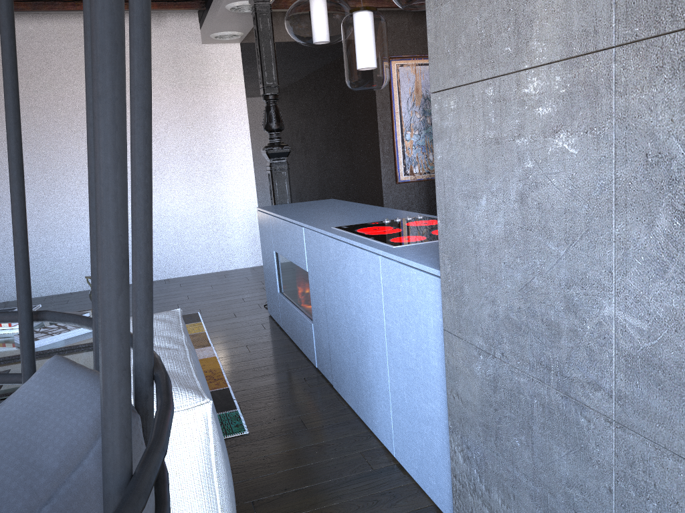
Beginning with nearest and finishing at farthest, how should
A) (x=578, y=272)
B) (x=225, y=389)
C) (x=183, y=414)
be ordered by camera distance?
(x=578, y=272) → (x=183, y=414) → (x=225, y=389)

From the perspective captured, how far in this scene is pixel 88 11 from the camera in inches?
17.2

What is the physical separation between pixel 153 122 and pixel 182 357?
4909mm

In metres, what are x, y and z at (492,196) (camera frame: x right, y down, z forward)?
(0.35, -0.15, 1.39)

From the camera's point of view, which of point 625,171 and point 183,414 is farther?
point 183,414

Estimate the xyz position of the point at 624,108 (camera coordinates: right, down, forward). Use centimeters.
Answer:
(47, -25, 98)

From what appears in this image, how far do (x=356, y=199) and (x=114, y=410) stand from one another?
7.81m

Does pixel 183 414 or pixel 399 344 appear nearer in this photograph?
pixel 183 414

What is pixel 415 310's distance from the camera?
194 cm

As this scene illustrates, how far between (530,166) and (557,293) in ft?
0.89

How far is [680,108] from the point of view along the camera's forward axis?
88cm

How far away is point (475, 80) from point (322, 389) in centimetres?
205

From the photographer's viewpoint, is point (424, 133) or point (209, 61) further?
point (424, 133)

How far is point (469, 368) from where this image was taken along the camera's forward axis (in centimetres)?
162

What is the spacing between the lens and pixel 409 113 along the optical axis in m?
6.97

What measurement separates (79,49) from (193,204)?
6.08ft

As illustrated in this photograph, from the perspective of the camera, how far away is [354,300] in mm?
2523

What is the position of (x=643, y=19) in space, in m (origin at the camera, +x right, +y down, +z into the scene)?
(0.47, -0.38, 0.92)

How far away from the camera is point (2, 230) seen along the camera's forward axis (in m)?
5.85

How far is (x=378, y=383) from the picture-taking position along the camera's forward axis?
7.80 ft

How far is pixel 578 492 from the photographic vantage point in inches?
48.8

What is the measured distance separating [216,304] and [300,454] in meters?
2.82

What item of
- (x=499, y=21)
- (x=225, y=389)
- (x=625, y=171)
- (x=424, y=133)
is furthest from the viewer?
(x=424, y=133)
